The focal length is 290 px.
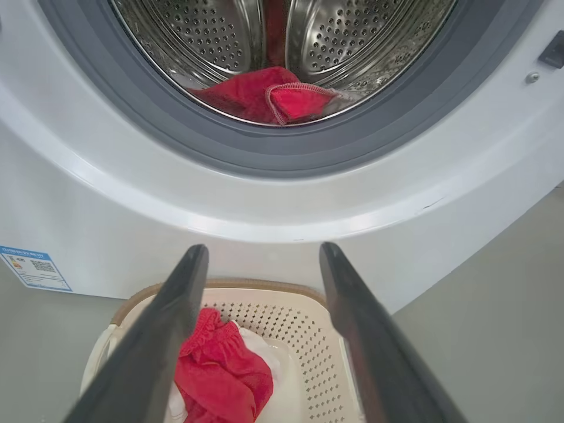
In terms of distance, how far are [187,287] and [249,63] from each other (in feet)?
1.850

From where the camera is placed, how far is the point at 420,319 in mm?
598

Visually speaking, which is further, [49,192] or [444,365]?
[444,365]

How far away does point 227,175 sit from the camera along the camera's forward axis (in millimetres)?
290

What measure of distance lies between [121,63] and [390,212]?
29.0 centimetres

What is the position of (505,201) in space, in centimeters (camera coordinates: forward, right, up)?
(30.4, 22.9, 1.0)

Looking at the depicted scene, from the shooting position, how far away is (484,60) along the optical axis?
0.220m

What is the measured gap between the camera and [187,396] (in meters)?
0.360

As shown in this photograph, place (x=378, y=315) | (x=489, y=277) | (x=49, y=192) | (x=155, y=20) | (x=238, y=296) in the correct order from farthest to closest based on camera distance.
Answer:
(x=489, y=277), (x=155, y=20), (x=238, y=296), (x=49, y=192), (x=378, y=315)

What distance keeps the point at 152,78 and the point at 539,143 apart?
348 millimetres

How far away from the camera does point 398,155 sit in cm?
28.3

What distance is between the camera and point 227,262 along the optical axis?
1.197ft

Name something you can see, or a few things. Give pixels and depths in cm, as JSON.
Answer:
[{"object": "small blue label", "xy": [33, 267], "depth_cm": 36.4}, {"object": "cream basket", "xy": [310, 341], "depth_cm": 43.8}, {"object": "white washing machine", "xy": [64, 194], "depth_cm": 27.1}]

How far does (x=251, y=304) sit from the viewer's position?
1.364ft

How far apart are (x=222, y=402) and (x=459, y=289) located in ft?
1.979

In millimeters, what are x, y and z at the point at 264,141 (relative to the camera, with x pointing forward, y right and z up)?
(294, -18, 70)

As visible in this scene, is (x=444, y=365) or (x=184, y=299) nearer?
(x=184, y=299)

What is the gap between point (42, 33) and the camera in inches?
7.49
